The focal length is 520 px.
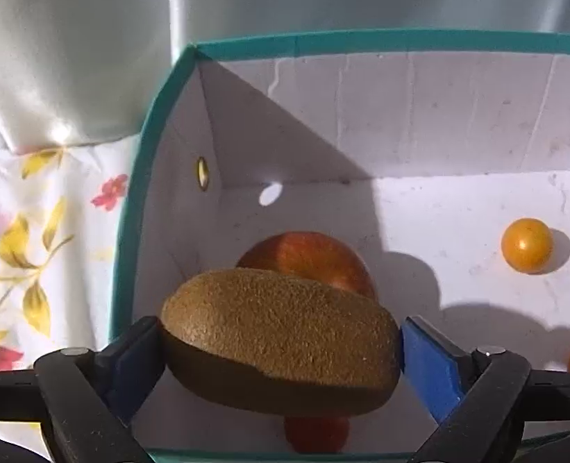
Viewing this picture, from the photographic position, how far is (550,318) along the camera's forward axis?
258 millimetres

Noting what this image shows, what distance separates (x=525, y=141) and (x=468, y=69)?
7.4 centimetres

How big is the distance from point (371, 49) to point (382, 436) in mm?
192

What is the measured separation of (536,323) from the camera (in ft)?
0.84

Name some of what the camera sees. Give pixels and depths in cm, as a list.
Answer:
- teal-rimmed white box (418, 44): 25.3 cm
- brown kiwi (282, 342): 12.9 cm
- small red fruit (317, 432): 20.9 cm

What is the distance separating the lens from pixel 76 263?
0.30m

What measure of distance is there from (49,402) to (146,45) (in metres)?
0.29

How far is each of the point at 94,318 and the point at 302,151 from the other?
156 millimetres

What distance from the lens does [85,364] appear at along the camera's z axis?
99 mm

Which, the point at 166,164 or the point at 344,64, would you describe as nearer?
the point at 166,164

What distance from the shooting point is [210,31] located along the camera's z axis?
0.31 m

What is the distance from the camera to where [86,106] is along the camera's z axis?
0.34 m

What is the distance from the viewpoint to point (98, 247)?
309mm

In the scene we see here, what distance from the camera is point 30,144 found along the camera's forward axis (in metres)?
0.36

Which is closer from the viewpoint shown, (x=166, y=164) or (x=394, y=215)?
(x=166, y=164)

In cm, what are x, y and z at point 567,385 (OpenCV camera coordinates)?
(5.4, 3.0, 8.6)

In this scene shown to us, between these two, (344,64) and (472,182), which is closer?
(344,64)

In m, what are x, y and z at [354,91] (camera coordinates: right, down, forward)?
(0.038, -0.076, 0.277)
